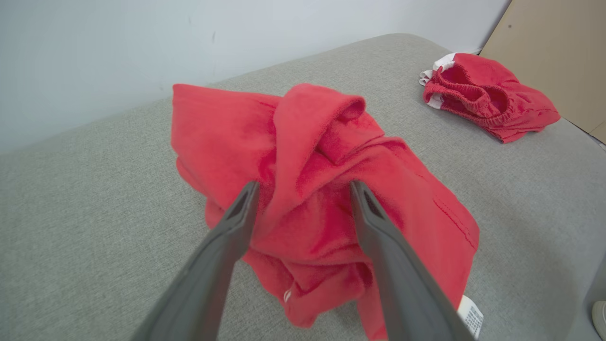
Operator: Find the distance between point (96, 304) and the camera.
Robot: 14.6 cm
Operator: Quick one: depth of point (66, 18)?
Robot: 29.0 cm
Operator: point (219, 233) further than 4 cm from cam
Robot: Yes
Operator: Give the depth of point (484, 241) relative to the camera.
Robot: 20.3 cm
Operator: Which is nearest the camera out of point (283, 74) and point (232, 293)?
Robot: Point (232, 293)
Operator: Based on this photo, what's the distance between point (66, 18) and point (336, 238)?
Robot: 44.2 cm
